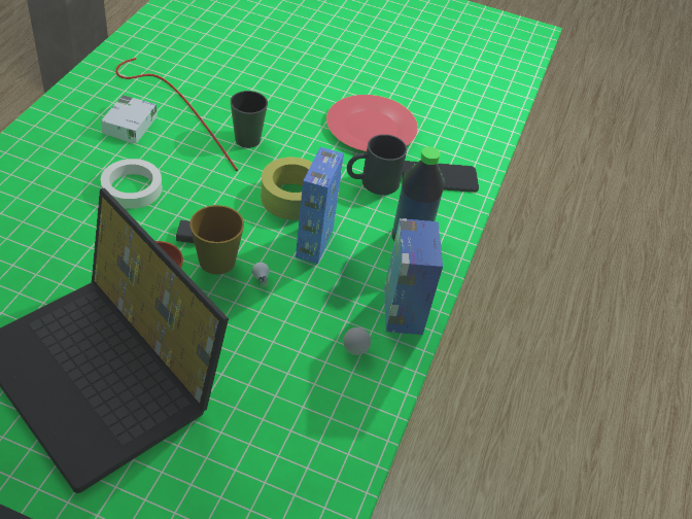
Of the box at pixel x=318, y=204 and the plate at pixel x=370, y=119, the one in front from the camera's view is the box.
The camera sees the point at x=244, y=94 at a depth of 1.57 m.
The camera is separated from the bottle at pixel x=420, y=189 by 1.36 m.
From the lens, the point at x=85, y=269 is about 1.35 m away.
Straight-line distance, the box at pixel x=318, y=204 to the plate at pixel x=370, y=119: 0.44 m.
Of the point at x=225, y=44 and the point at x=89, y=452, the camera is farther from the point at x=225, y=44.
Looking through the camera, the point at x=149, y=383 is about 1.20 m away.
